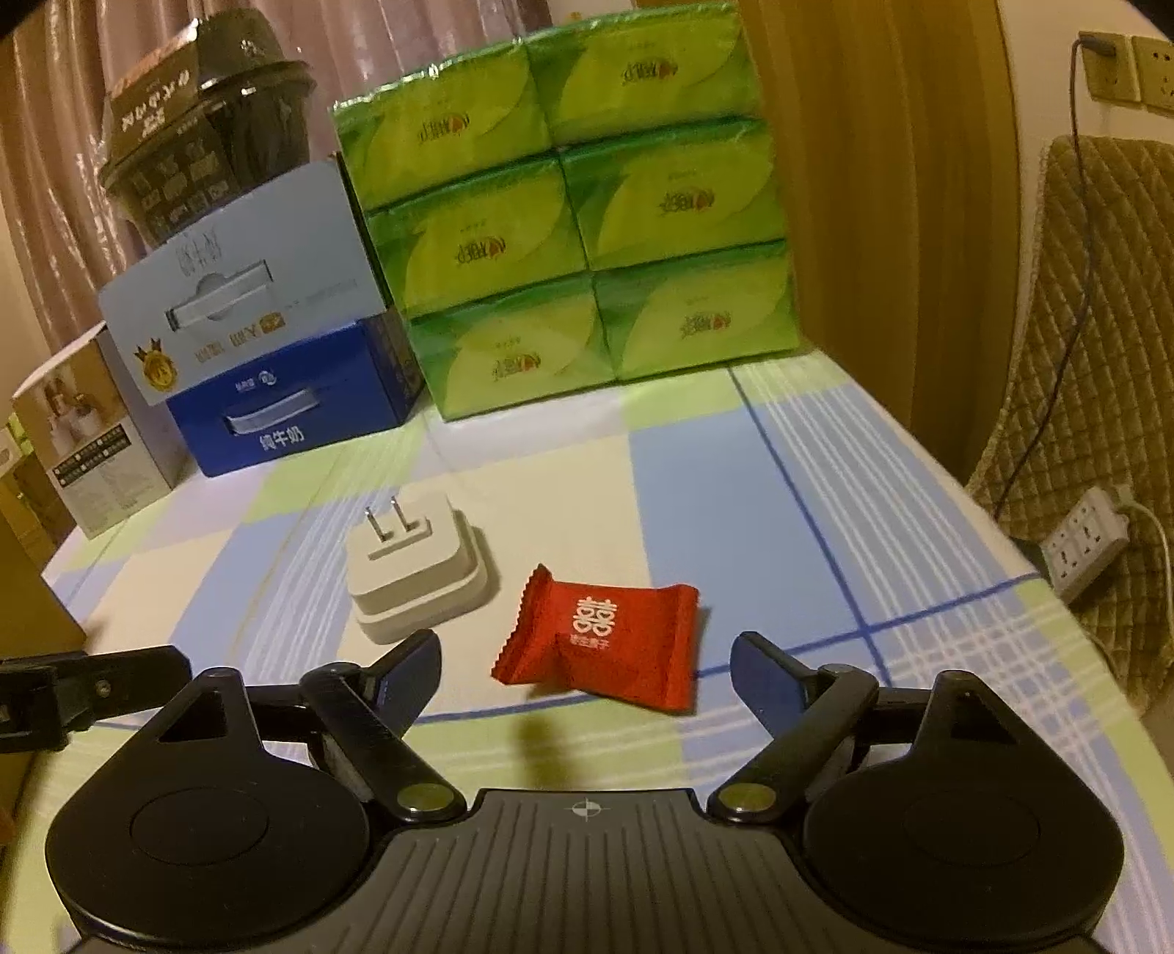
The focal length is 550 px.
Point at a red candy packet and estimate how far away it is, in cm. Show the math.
Pixel: (605, 641)
Endpoints: (518, 620), (693, 650)
Size in pixels = √((693 - 518)² + (650 - 620)²) = 178 px
Real size ≈ 6.2 cm
Depth = focal length × real size / size in pixels = 550 × 6.2 / 178 = 19.2 cm
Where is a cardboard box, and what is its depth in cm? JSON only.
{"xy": [271, 269], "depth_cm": 32.4}
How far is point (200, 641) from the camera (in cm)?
25.4
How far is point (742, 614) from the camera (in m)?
0.203
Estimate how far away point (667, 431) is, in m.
0.315
